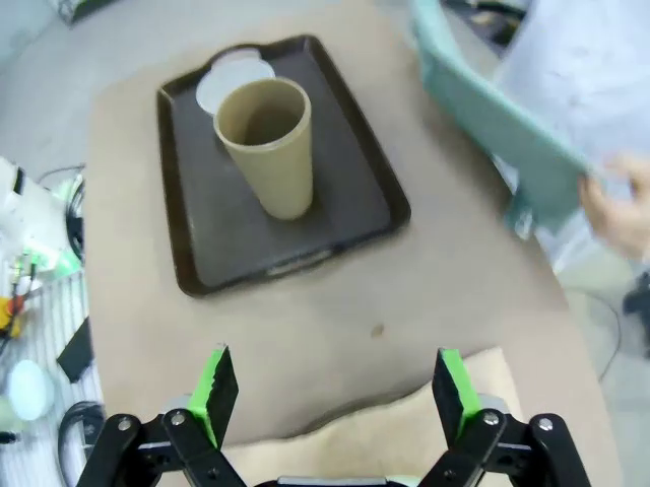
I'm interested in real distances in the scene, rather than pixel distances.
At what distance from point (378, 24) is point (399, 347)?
551mm

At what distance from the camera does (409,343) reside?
1.266ft

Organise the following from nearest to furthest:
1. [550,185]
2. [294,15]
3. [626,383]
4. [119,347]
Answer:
[550,185] < [119,347] < [294,15] < [626,383]

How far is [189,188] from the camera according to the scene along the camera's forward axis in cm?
47.1

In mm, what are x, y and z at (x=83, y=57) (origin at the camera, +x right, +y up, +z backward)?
(-1817, 1448, -2018)

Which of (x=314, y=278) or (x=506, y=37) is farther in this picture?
(x=506, y=37)

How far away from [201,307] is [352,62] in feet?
1.426

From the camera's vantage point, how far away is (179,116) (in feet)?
1.712

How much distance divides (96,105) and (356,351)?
639mm

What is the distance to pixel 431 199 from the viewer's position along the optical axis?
44.4 cm

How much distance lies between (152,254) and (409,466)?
398 mm

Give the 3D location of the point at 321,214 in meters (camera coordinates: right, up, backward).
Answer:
(-0.010, 0.046, -0.443)

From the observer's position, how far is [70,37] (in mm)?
2208

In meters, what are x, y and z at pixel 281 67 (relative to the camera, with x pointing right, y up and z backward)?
(-0.077, 0.300, -0.542)

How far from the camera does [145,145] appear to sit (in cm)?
51.1

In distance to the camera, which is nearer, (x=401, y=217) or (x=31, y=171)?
(x=401, y=217)

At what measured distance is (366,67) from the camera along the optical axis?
0.533 metres

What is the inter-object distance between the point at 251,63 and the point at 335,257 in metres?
0.325

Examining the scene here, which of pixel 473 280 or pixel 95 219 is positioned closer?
pixel 473 280

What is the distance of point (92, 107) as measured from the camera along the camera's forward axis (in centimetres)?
56.7

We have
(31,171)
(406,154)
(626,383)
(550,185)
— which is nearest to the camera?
(550,185)

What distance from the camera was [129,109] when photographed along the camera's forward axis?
0.547 metres

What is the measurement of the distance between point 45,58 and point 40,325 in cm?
304.6
